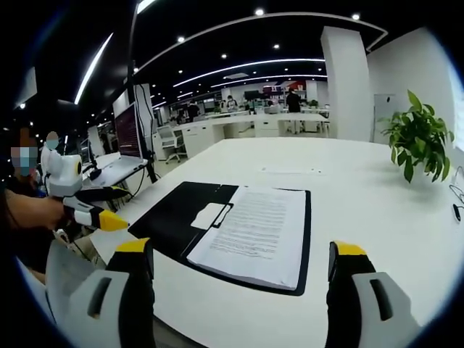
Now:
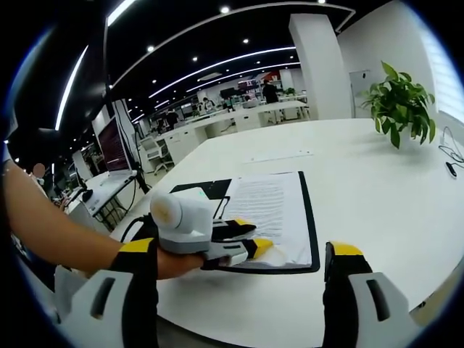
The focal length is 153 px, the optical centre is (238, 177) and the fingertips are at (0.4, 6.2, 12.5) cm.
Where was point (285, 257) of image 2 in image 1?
[274, 276]
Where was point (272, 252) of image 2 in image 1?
[263, 268]
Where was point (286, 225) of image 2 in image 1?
[282, 244]
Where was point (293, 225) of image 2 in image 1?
[288, 245]
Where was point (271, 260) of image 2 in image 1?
[260, 276]
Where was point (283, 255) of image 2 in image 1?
[272, 273]
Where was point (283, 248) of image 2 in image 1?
[273, 266]
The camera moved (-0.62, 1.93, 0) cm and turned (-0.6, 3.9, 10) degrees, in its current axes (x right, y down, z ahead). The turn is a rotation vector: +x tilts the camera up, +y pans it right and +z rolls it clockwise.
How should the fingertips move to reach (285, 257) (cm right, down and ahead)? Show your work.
In image 1: (274, 276)
Lens distortion: too large to triangulate
Depth ≈ 21.8 cm
Right of the camera ≈ 7.7 cm
Down from the camera ≈ 13.1 cm
From the fingertips = (right, down, depth) - fingertips = (7.7, 13.1, 21.8) - (0.4, 6.2, 12.5) = (7.3, 6.9, 9.3) cm
Between the fingers? no
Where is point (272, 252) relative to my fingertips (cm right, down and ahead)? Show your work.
In image 1: (263, 268)
Lens distortion: too large to triangulate
Depth ≈ 23.4 cm
Right of the camera ≈ 5.9 cm
Down from the camera ≈ 12.8 cm
From the fingertips = (right, down, depth) - fingertips = (5.9, 12.8, 23.4) - (0.4, 6.2, 12.5) = (5.5, 6.6, 10.9) cm
Between the fingers? no
